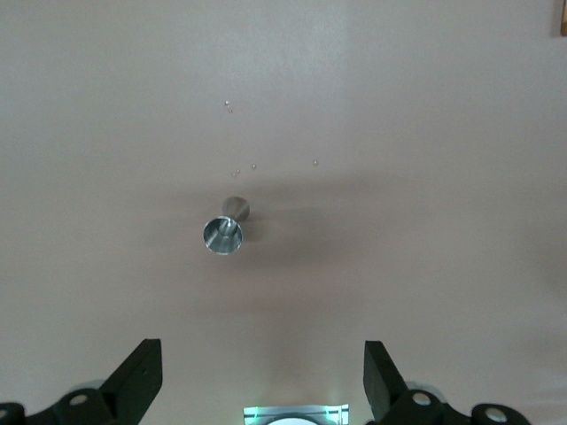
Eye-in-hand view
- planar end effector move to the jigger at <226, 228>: 6 centimeters to the left / 2 centimeters up
